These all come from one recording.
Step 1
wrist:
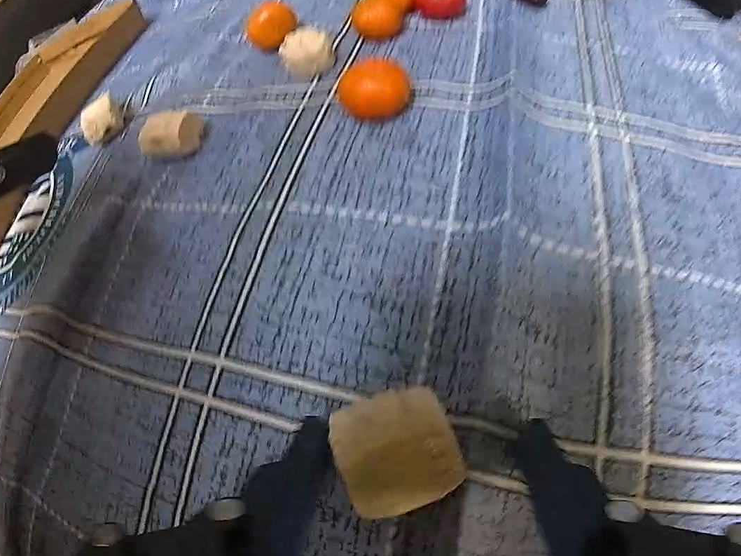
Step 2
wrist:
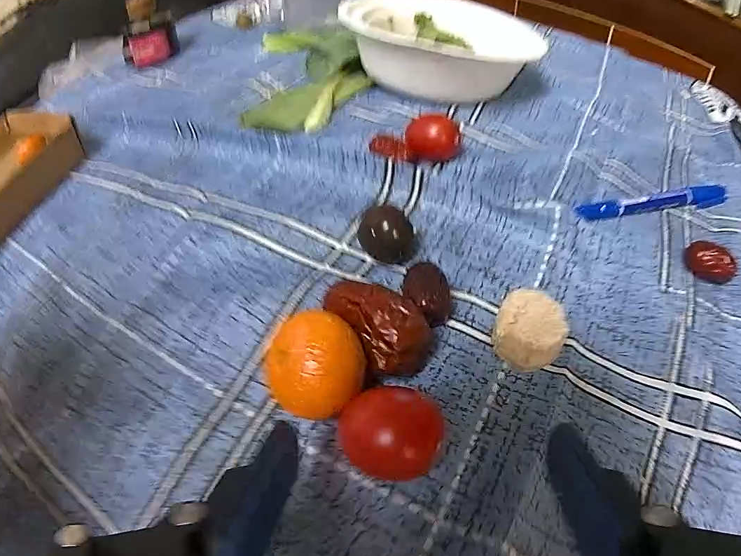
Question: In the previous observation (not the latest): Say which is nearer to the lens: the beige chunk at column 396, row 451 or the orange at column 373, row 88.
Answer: The beige chunk is closer to the camera.

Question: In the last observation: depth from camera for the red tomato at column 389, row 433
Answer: I'd say 11.9 cm.

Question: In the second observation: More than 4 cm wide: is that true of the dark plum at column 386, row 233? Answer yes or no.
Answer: no

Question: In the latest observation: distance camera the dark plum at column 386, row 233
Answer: It's about 17.8 cm away.

